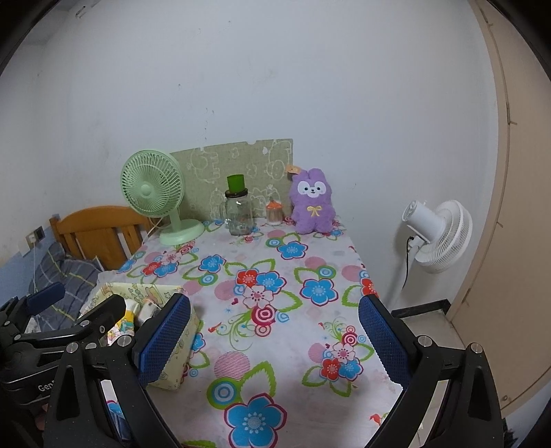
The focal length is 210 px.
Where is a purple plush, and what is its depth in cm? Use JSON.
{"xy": [312, 213], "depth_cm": 63.1}
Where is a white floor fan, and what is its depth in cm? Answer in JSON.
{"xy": [444, 231], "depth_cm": 55.8}
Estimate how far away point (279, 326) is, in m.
0.359
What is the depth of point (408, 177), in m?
0.693
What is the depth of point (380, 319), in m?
0.089
